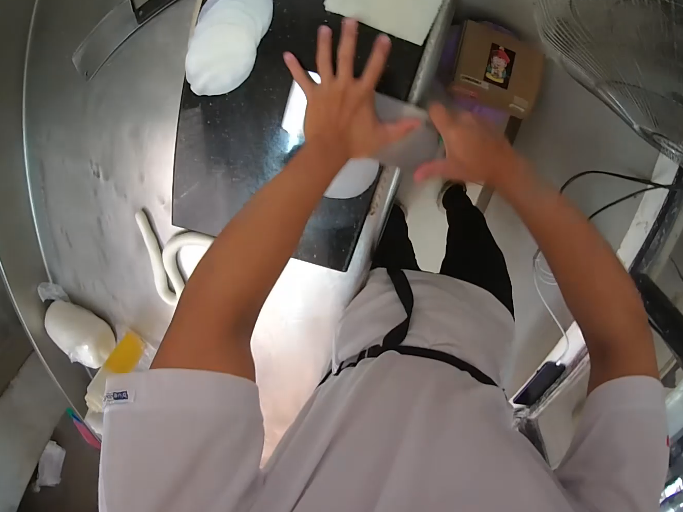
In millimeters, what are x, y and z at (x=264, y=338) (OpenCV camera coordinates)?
(-157, 167, 623)

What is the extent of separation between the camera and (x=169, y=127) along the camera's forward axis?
1.323ft

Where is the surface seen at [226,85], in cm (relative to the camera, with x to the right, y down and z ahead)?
(-15.5, -23.2, 36.8)

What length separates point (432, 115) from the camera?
1.174 feet

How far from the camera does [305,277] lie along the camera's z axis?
0.55 m

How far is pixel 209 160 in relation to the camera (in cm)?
43.1

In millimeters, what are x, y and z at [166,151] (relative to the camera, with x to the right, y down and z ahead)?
(-273, -166, 424)

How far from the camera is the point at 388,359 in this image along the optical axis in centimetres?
36.9

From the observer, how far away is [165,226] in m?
0.50

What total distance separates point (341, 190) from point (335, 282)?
0.17 metres

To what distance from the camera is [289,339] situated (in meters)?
0.61

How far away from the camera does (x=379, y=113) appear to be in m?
0.37

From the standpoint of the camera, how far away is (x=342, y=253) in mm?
493
